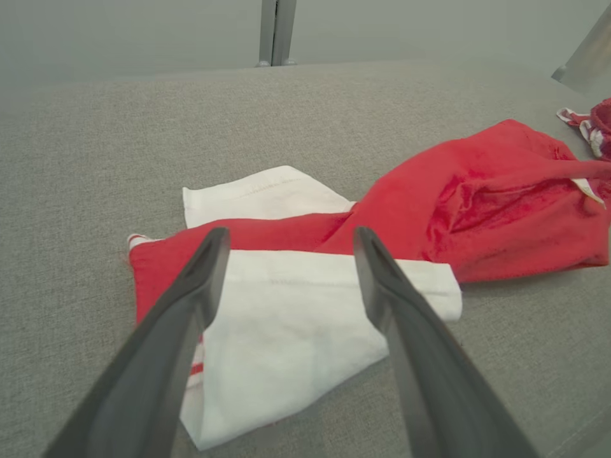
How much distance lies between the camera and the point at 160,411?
5.9cm

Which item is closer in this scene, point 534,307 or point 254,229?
point 254,229

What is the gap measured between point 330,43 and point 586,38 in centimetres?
88.3

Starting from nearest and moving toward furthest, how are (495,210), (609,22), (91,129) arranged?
(495,210)
(91,129)
(609,22)

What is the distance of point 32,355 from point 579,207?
15.47 inches

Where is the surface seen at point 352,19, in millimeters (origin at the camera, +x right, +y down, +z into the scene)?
(107, -476, 694)

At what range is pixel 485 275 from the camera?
0.719 ft

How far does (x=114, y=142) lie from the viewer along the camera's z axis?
26.3cm

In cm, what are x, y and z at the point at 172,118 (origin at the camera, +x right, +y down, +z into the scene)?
(-13.3, -11.1, 29.7)

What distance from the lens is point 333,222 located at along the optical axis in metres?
0.192

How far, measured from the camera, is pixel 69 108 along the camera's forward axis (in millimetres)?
287

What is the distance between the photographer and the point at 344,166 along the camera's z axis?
0.292 metres

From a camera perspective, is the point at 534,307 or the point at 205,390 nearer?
the point at 205,390

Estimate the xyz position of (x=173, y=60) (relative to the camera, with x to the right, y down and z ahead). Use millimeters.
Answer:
(-272, -350, 608)

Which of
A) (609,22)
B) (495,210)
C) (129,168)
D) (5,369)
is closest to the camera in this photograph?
(5,369)

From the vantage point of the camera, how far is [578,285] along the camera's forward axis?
0.274 meters

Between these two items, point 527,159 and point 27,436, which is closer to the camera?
point 27,436

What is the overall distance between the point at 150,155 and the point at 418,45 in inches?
32.04

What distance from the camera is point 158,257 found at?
0.162 m

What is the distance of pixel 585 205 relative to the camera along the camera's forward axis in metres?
0.259

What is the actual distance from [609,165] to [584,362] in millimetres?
169

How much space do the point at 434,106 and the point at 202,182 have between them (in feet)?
1.006

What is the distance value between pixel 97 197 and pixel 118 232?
40mm
